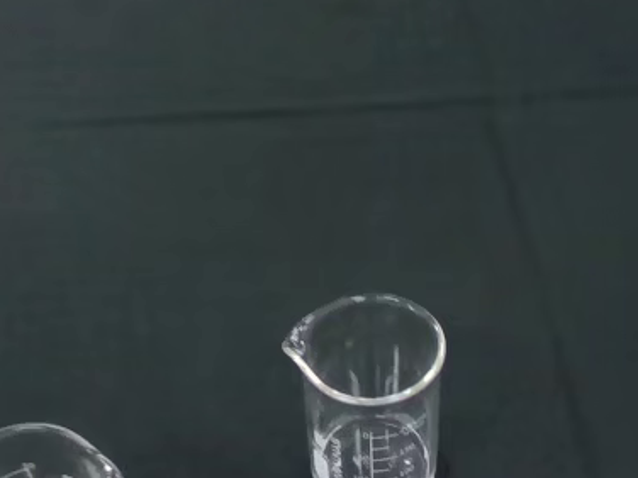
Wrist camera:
| camera range to the spot at <318, 244> | 65.5 centimetres |
| estimated depth of the spot at <601, 268> | 62.6 centimetres |
| further back: the spot at <392, 327> or the spot at <155, 138> | the spot at <155, 138> |
| camera range to the spot at <123, 446> | 54.9 centimetres |
| the spot at <121, 180> depth from viewpoint | 71.1 centimetres |
| the spot at <14, 124> depth estimate | 76.3 centimetres |
